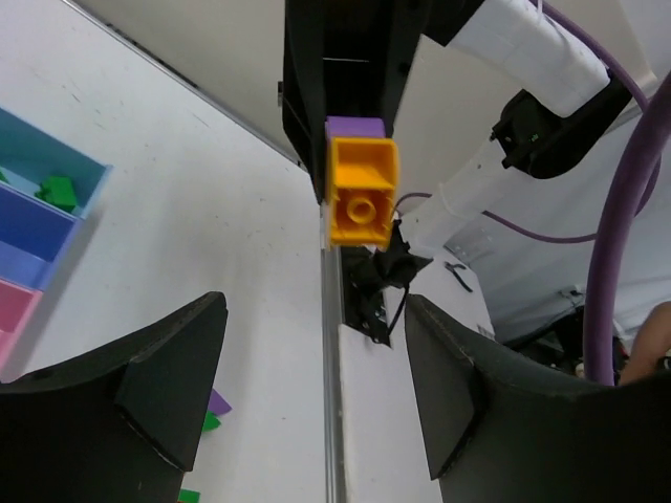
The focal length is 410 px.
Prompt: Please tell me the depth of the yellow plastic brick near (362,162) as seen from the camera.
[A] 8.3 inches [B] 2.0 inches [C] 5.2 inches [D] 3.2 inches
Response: A

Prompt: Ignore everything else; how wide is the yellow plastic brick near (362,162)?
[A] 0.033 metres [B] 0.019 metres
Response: A

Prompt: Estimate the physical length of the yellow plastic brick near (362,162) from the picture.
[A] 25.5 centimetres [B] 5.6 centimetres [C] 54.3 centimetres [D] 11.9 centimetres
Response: B

